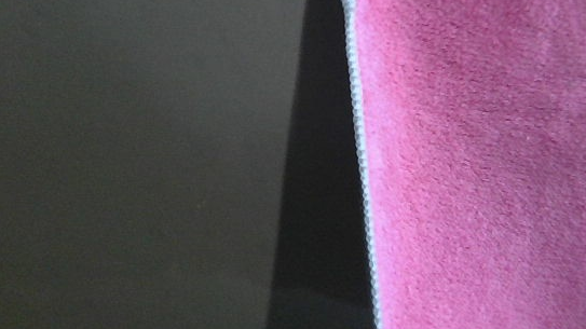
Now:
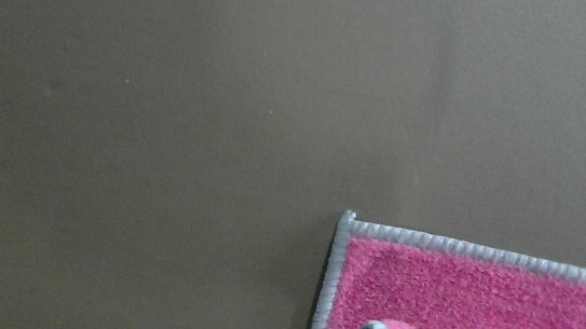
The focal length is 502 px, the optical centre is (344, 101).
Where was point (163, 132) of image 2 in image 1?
out of view
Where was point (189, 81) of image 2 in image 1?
out of view
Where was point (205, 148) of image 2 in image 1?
out of view
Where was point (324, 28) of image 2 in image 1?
out of view
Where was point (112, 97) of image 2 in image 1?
out of view
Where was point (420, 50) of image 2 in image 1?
out of view
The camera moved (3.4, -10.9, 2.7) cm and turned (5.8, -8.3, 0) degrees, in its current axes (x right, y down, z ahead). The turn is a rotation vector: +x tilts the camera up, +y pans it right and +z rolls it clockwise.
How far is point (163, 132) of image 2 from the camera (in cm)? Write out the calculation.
In image 1: out of view, so can't triangulate
Depth by eye ≈ 20.1 cm
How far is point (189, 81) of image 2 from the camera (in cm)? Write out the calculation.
In image 1: out of view, so can't triangulate
Depth by eye ≈ 20.5 cm
